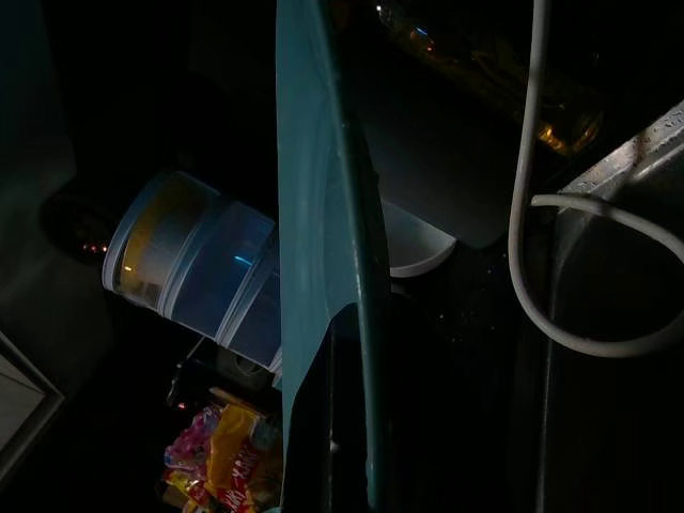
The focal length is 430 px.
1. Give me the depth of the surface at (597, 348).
28.4 cm
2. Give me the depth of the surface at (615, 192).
37.0 cm
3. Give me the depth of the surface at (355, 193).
7.4 cm
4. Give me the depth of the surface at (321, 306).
16.6 cm
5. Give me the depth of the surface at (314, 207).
17.5 cm
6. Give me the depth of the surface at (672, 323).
27.1 cm
